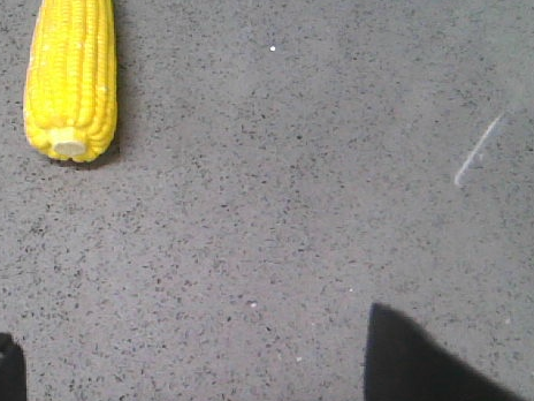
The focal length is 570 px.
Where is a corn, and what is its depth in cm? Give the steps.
Location: (71, 58)
Opposite edges: (30, 57), (117, 57)
Size in the image = 117 − 30 = 87 px
Actual size ≈ 5.0 cm
Depth = focal length × actual size / size in the image = 570 × 5.0 / 87 = 32.8 cm
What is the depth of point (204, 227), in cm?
31.5
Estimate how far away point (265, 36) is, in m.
0.407
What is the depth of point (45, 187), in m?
0.322
